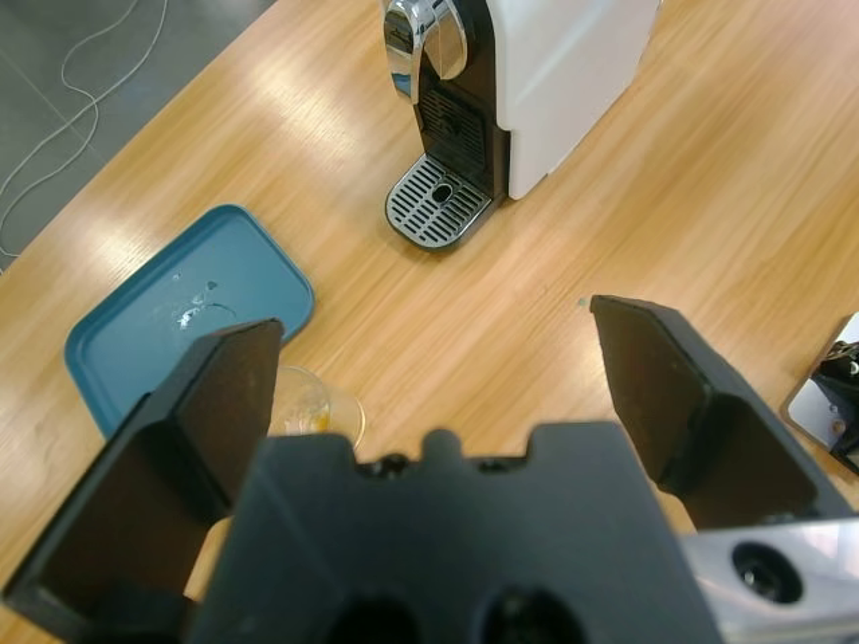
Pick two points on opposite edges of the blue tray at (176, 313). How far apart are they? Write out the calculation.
Actual span ≈ 25.0 cm
Edges: (69, 372), (286, 255)
Span in the image = √((286 - 69)² + (372 - 255)²) = 247 px
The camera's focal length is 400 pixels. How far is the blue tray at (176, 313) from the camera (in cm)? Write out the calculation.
Distance from the camera = focal length · actual span / span in the image = 400 · 25.0 / 247 = 40.5 cm
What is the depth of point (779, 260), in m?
0.33
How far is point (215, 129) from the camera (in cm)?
44.9
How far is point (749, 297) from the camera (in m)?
0.33
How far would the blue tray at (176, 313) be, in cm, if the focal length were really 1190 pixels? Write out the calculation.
Distance from the camera = focal length · actual span / span in the image = 1190 · 25.0 / 247 = 120.4 cm
